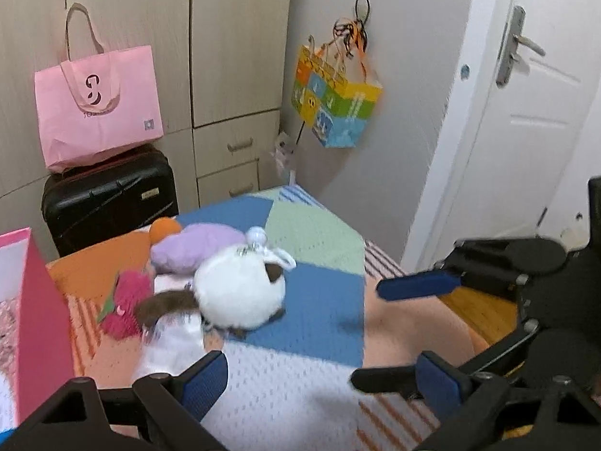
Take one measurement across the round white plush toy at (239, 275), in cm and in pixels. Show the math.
Physical size ≈ 7.1 cm
Edges: (222, 250), (269, 318)
Size in the image = √((269 - 222)² + (318 - 250)²) = 83 px
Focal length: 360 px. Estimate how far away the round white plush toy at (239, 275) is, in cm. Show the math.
Distance = focal length × physical size / size in the image = 360 × 7.1 / 83 = 30.8 cm
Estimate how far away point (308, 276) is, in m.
0.381
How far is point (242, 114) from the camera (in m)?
1.103
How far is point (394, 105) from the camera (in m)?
0.806
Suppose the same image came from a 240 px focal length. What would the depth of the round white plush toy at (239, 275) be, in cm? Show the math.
Distance = focal length × physical size / size in the image = 240 × 7.1 / 83 = 20.5 cm
